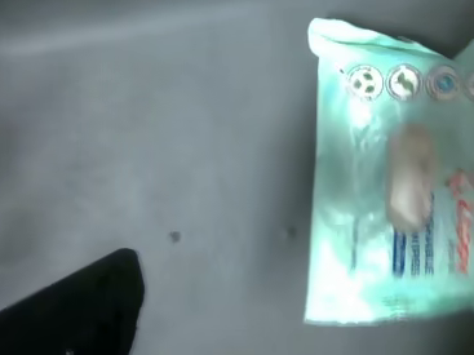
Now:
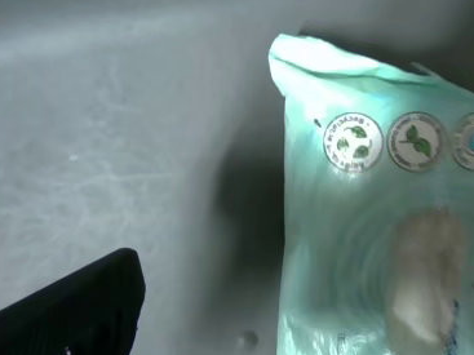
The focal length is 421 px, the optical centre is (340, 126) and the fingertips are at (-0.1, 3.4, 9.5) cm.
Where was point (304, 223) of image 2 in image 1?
[334, 136]
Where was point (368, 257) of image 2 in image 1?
[374, 159]
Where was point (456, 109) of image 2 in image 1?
[429, 62]
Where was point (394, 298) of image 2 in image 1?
[391, 190]
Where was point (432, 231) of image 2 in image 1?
[413, 141]
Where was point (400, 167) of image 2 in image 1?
[394, 98]
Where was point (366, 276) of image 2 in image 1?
[372, 174]
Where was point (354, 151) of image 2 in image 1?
[365, 88]
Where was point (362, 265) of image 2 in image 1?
[370, 165]
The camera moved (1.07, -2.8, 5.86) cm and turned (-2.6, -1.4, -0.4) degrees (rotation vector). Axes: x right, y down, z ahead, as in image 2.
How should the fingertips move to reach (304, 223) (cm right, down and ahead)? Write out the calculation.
Match in image 1: (334, 136)
Lens distortion: small
Without the rotation = (334, 136) rotated by (2.6, 1.4, 0.4) degrees = (344, 117)
Parallax in y = 117 - 223 = -106 px
Pixels from centre = 117 - 126 = -9 px
Depth = (focal length × move down - pixels from centre × move ahead) / parallax = (421 × (-2.8) - (-9) × 5.86) / (-106) = (-1178.8 - (-52.74)) / (-106) = -1126.06 / (-106) = 10.6 cm
Right of the camera = (x - centre x) × depth / focal length = (304 - 340) × 10.6 / 421 = -0.9 cm
Down from the camera = (y - centre y) × depth / focal length = (223 - 126) × 10.6 / 421 = 2.4 cm
From the fingertips = (right, down, depth) - fingertips = (-0.9, 2.4, 10.6) - (-0.1, 3.4, 9.5) = (-0.8, -1.0, 1.1) cm
Between the fingers? maybe
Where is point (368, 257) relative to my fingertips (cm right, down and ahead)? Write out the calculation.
Match in image 1: (374, 159)
Lens distortion: small
Without the rotation = (374, 159) rotated by (2.6, 1.4, 0.4) degrees = (384, 140)
Parallax in y = 140 - 257 = -117 px
Pixels from centre = 140 - 126 = 14 px
Depth = (focal length × move down - pixels from centre × move ahead) / parallax = (421 × (-2.8) - 14 × 5.86) / (-117) = (-1178.8 - 82.04) / (-117) = -1260.84 / (-117) = 10.8 cm
Right of the camera = (x - centre x) × depth / focal length = (368 - 340) × 10.8 / 421 = 0.7 cm
Down from the camera = (y - centre y) × depth / focal length = (257 - 126) × 10.8 / 421 = 3.4 cm
From the fingertips = (right, down, depth) - fingertips = (0.7, 3.4, 10.8) - (-0.1, 3.4, 9.5) = (0.8, 0.0, 1.3) cm
Between the fingers? maybe
